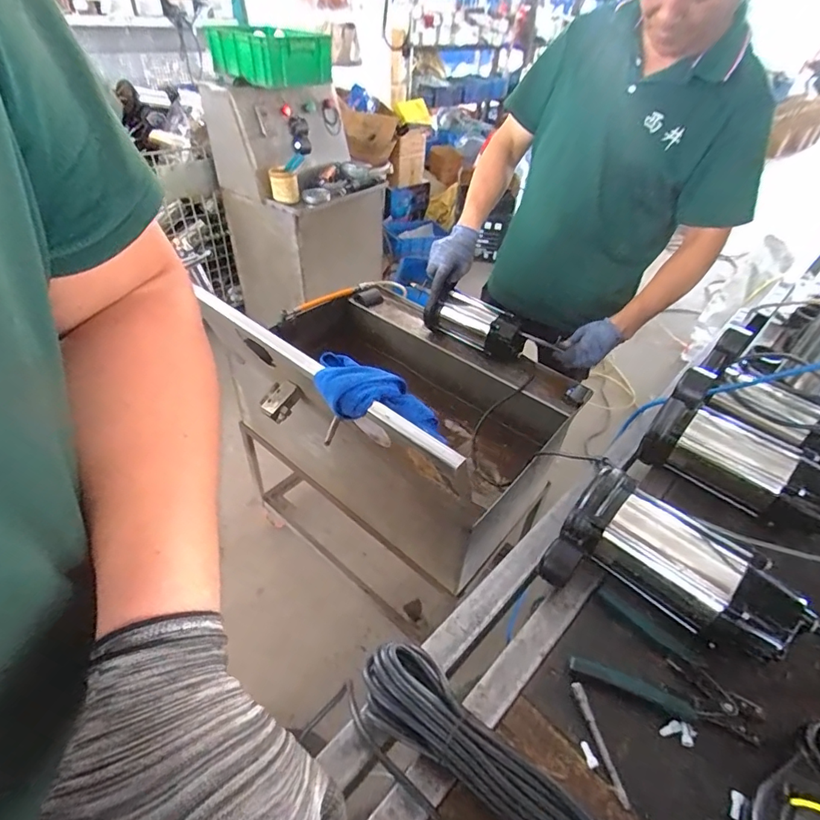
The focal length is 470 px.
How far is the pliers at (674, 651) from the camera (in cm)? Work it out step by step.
Edge pixels: (569, 657), (758, 737)
True size parallel to the image plane ≈ 21.9 cm
Size in the image = √((758 − 569)² + (737 − 657)²) = 205 px
Depth = focal length × true size / size in the image = 470 × 21.9 / 205 = 50.2 cm
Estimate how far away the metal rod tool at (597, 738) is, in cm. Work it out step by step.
Edge pixels: (573, 681), (627, 812)
True size parallel to the image plane ≈ 13.5 cm
Size in the image = √((627 − 573)² + (812 − 681)²) = 142 px
Depth = focal length × true size / size in the image = 470 × 13.5 / 142 = 44.7 cm
